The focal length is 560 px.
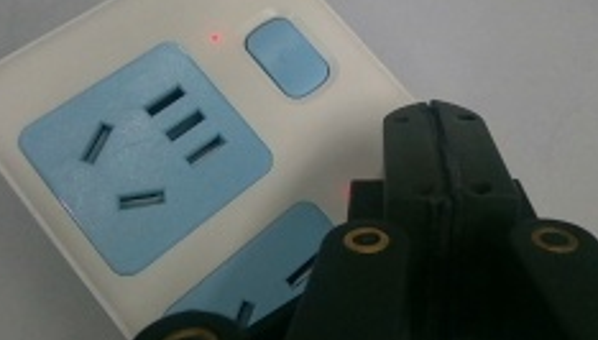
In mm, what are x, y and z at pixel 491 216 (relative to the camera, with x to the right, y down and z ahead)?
(27, 7, 76)

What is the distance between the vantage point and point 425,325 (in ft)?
0.269

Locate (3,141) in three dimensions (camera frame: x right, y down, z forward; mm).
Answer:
(-53, -6, 110)

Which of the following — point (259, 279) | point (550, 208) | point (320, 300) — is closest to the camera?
point (320, 300)

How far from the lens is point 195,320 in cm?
6.5

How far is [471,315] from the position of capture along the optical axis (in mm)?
81

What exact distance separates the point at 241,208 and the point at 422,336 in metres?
0.043

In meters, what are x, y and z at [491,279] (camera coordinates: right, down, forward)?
(0.027, 0.016, 0.077)

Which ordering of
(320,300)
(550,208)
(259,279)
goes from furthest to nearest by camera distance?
(550,208) → (259,279) → (320,300)

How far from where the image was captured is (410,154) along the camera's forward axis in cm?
8.6

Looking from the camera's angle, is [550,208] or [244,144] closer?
[244,144]

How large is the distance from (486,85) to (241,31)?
0.240 ft

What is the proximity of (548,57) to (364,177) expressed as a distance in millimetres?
82

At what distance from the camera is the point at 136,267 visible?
0.105m

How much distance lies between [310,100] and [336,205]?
0.89 inches

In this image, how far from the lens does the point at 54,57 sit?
0.114 m

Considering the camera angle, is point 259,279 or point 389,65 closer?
point 259,279

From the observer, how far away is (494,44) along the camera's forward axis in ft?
0.508

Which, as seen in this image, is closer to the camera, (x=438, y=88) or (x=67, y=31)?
(x=67, y=31)

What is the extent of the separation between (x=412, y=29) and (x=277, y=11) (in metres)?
0.050

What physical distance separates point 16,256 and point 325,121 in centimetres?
7.5

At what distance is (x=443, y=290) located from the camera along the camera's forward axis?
0.080 metres

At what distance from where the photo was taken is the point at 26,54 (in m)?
0.114
